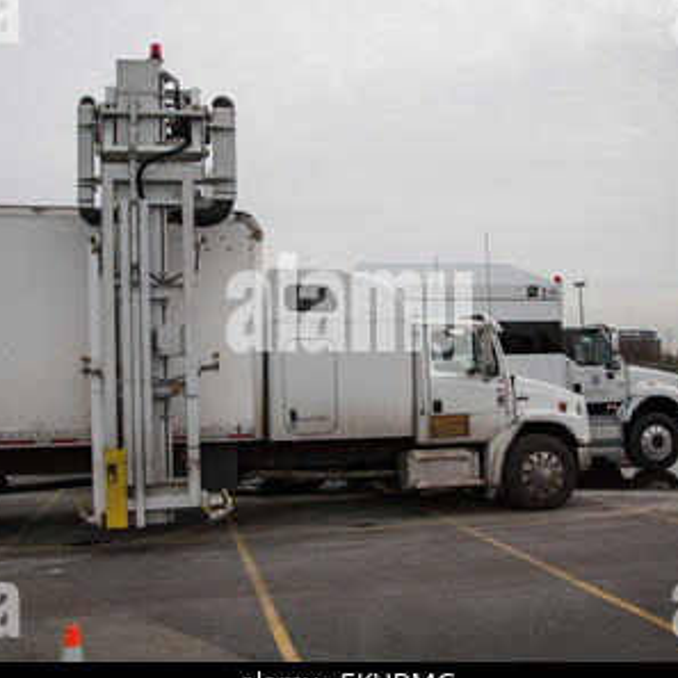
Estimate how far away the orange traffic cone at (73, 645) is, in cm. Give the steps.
Edges: (72, 623), (71, 662)
True span: about 18.4 cm
Span in pixels = sqrt((72 - 71)^2 + (662 - 623)^2) = 39 px
Focal length: about 740 px
Depth = focal length * true span / span in pixels = 740 * 18.4 / 39 = 349.1 cm
